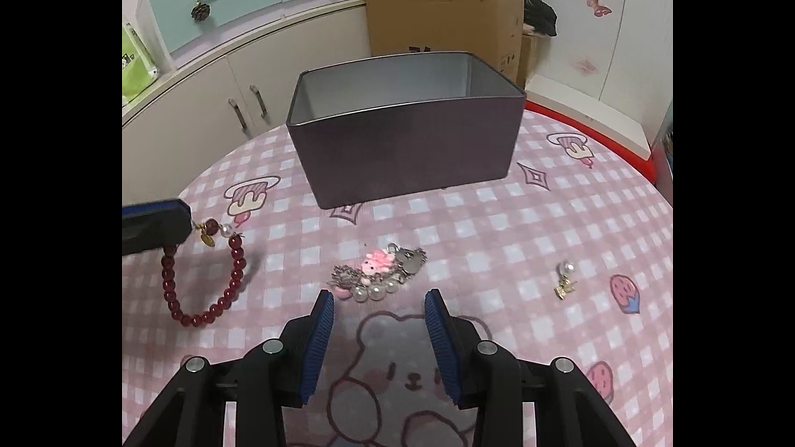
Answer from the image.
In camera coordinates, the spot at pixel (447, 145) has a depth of 157 mm.
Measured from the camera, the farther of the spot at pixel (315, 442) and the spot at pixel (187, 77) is the spot at pixel (187, 77).
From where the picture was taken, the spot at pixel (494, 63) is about 622 mm away.
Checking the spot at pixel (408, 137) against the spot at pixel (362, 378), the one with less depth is the spot at pixel (362, 378).
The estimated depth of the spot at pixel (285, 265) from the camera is 154 mm.
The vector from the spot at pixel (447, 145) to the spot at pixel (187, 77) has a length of 625 mm.
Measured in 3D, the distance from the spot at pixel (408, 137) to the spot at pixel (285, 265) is 106 mm.
